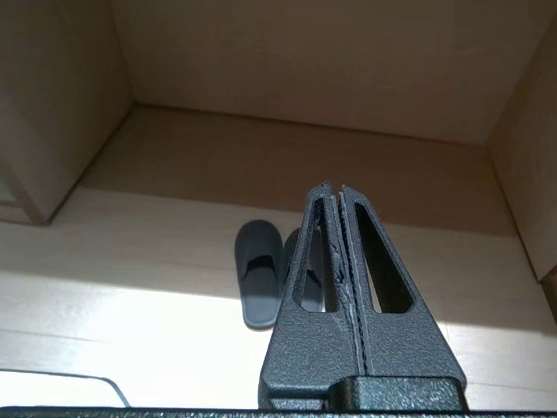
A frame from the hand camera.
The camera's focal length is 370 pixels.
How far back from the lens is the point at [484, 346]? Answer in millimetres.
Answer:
730 millimetres
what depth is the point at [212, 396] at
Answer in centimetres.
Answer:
67 centimetres
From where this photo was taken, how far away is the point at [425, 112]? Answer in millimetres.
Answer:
1115 millimetres
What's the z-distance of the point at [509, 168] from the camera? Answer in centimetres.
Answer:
100 centimetres
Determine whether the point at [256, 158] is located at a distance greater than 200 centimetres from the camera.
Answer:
no
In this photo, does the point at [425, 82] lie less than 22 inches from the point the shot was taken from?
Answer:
no
